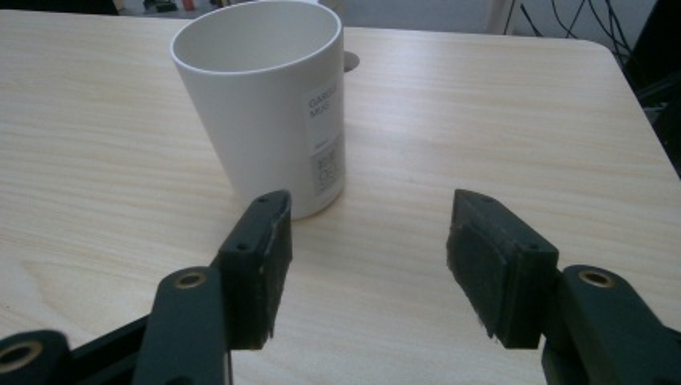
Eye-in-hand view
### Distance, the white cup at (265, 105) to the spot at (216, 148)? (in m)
about 0.050 metres

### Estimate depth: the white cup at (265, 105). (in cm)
about 14.3 centimetres

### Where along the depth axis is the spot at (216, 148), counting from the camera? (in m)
about 0.178 metres

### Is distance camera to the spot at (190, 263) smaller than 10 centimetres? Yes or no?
no

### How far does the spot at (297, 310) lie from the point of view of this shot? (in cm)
about 16.9 centimetres

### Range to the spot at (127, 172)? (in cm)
about 24.5 centimetres

